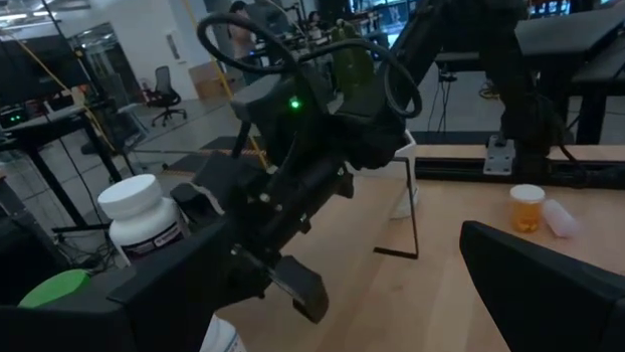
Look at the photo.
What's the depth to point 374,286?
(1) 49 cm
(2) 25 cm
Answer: (1)
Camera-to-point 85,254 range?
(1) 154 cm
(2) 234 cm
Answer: (2)
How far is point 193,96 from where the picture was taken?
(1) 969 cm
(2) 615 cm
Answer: (2)
